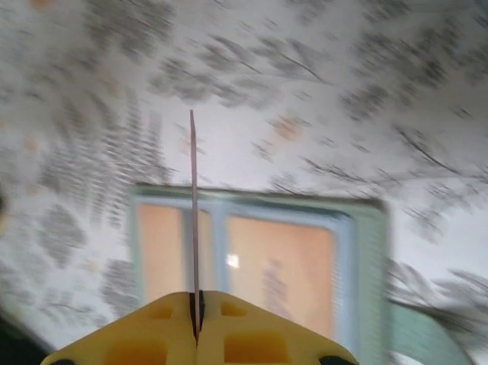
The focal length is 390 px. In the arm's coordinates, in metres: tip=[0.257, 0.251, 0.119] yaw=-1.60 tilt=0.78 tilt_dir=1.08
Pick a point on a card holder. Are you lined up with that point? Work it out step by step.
Card holder: pixel (364, 264)
Spot straight below the gripper: (354, 219)
Gap right in the image ≈ 0.006 m
Gap up in the image ≈ -0.019 m
Image right, in the arm's axes = (cos(yaw), sin(yaw)) = (cos(-1.60), sin(-1.60)) = (-0.029, -1.000)
Image up, in the arm's axes = (-sin(yaw), cos(yaw)) = (1.000, -0.029)
Move = gap right · image right + gap up · image up = 0.006 · (-0.029, -1.000) + (-0.019) · (1.000, -0.029) = (-0.019, -0.005) m
Target = tip + move = (0.257, 0.251) + (-0.019, -0.005) = (0.238, 0.246) m
Distance to move = √((-0.019)² + (-0.005)²) = 0.01965 m
Lined up (within 0.02 m)? 0.01965 < 0.02, so yes
